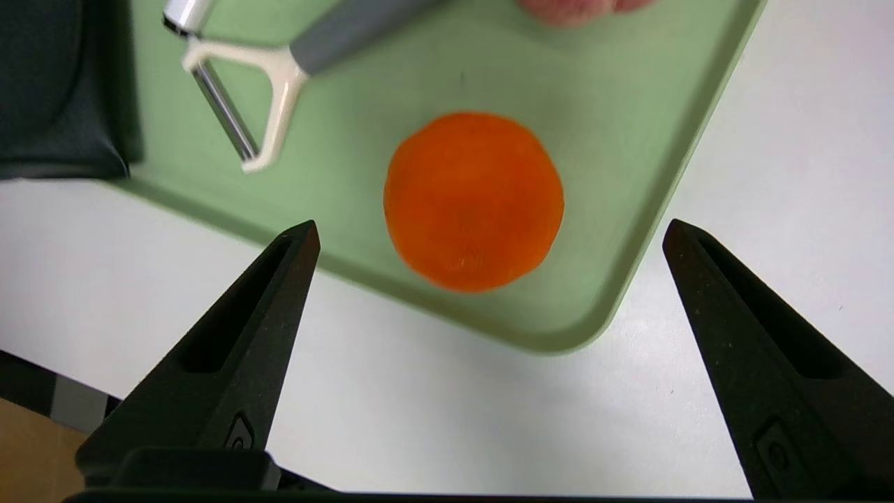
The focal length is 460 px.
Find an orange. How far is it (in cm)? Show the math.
Position in the image: (473, 184)
Edge pixels: (392, 241), (551, 161)
Size in pixels = sqrt((551 - 392)^2 + (241 - 161)^2) = 178 px
Physical size: about 6.6 cm
Depth = focal length * physical size / size in pixels = 460 * 6.6 / 178 = 17.1 cm
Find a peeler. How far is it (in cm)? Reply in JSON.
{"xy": [309, 58], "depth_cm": 21.8}
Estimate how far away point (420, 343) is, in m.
0.250
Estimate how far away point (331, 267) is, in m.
0.246
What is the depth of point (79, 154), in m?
0.227
